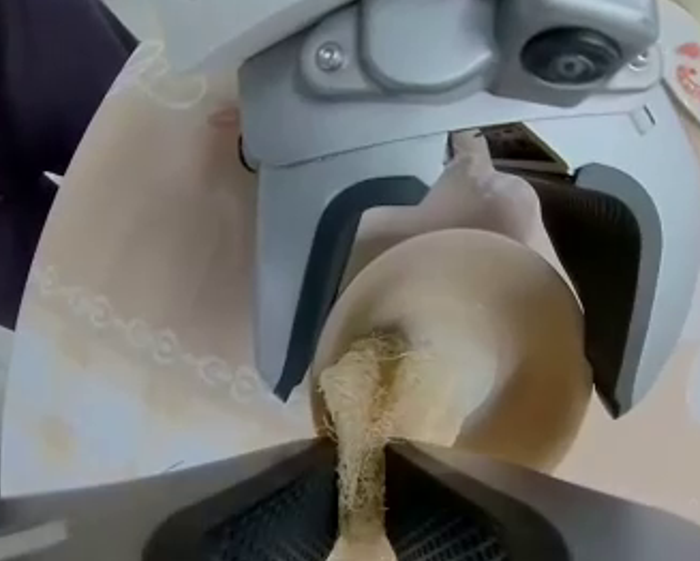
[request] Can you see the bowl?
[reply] yep
